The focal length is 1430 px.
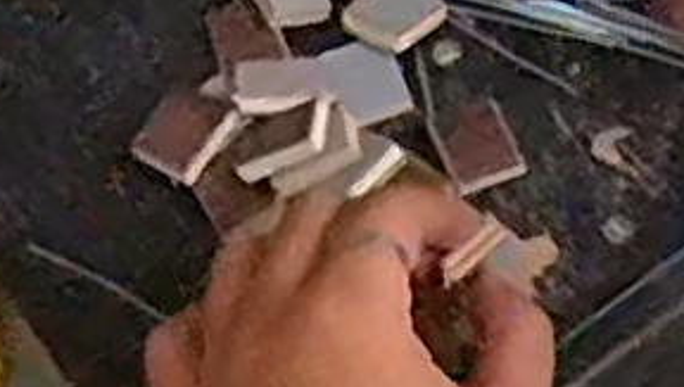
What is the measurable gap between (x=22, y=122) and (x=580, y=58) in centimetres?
16.3

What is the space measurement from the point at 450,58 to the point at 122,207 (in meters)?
0.10

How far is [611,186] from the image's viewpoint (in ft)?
1.28

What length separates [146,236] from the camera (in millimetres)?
400

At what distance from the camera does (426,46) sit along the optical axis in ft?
1.36

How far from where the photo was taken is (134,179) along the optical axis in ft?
1.34

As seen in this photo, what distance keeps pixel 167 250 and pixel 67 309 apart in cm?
3.1

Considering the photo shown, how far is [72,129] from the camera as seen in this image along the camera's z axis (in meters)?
0.42

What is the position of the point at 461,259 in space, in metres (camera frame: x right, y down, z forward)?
(0.030, 0.016, 0.353)

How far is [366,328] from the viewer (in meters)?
0.30

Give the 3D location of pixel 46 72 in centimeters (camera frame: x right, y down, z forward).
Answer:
(-8.6, -3.5, 43.6)

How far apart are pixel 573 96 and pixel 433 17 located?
4.7 cm

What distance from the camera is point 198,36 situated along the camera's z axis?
43.0 centimetres

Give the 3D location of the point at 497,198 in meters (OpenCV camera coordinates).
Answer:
(0.043, 0.001, 0.389)

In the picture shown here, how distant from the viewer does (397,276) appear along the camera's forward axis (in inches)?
12.39

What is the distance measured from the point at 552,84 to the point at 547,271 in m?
0.06

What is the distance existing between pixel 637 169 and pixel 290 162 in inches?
3.76

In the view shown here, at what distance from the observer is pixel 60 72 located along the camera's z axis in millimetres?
435
